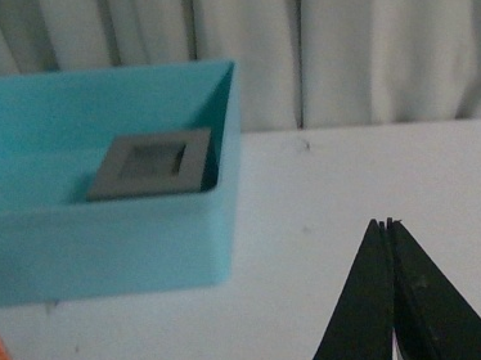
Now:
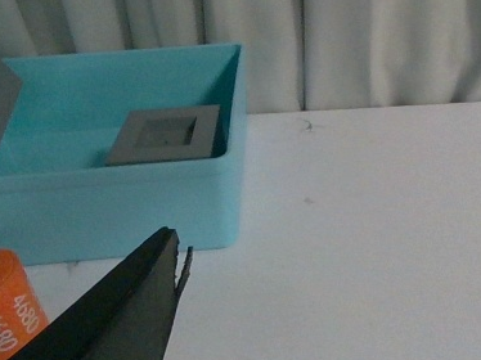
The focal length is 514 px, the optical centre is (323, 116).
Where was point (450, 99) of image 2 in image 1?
[455, 115]
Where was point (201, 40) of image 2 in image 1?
[191, 52]
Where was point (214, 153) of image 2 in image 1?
[204, 185]
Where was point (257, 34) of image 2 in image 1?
[252, 49]
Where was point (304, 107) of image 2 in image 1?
[301, 124]
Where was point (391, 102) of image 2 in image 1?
[393, 118]
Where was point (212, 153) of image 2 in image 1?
[202, 185]
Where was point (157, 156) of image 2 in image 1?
[143, 187]
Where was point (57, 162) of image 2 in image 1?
[39, 187]
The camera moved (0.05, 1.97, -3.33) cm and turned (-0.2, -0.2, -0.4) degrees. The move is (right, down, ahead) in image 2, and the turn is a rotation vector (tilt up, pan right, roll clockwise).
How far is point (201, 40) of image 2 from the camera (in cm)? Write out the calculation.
In image 1: (191, 52)
Lens distortion: small
Without the rotation = (191, 52) rotated by (0.2, 0.2, 0.4) degrees = (193, 49)
Disparity in y = 49 − 40 = 9 px, too small to triangulate
Estimated depth ≈ 60.9 cm
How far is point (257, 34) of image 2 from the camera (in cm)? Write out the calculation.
In image 1: (252, 49)
Lens distortion: small
Without the rotation = (252, 49) rotated by (0.2, 0.2, 0.4) degrees = (254, 47)
Disparity in y = 47 − 34 = 13 px
Pixels from centre = 47 − 116 = -69 px
Depth = (focal length × move down − pixels from centre × move ahead) / disparity = (514 × 1.97 − (-69) × (-3.33)) / 13 = (1012.58 − 229.77) / 13 = 782.81 / 13 = 60.2 cm
